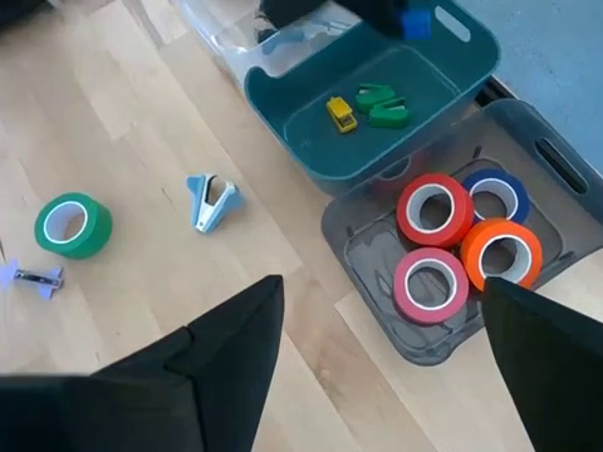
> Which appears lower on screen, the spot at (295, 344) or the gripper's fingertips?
The spot at (295, 344) is lower in the image.
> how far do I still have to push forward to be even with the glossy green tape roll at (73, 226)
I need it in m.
About 0.274 m.
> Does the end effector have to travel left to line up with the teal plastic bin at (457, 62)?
No
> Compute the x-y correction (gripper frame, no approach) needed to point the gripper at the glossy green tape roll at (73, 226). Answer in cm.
Move 28.2 cm left and 8.6 cm down.
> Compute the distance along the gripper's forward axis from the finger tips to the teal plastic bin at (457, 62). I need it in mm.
Roughly 337 mm.
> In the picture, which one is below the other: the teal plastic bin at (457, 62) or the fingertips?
In the picture, the fingertips are below the teal plastic bin at (457, 62).
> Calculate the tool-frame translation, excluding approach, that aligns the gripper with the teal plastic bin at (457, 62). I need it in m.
Shift 0.095 m right and 0.064 m up.
